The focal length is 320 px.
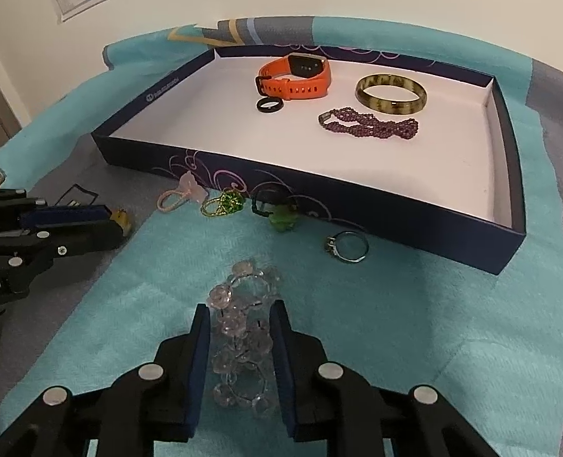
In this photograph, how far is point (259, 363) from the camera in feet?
0.392

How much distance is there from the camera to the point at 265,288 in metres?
0.143

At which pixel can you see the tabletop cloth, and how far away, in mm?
(468,343), 113 mm

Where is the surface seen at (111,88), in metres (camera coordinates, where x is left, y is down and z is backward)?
(0.242, -0.211, -0.382)

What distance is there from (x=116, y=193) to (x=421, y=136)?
225mm

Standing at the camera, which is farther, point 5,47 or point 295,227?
point 5,47

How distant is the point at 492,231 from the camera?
0.375 feet

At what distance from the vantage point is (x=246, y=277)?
14.6cm

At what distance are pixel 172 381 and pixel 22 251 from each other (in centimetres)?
10.1

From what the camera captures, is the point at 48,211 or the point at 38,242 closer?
the point at 38,242

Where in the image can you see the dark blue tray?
(511, 168)

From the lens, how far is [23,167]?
0.274 m

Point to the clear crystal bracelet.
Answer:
(244, 332)

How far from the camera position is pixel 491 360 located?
0.106 m

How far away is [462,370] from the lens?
0.106 meters

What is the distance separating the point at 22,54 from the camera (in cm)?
66.7

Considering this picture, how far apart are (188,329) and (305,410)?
0.083m

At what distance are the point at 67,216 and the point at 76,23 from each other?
0.649 metres

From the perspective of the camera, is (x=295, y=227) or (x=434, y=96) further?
(x=434, y=96)

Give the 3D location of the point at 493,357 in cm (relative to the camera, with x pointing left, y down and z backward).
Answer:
(-9.4, 5.4, -10.6)
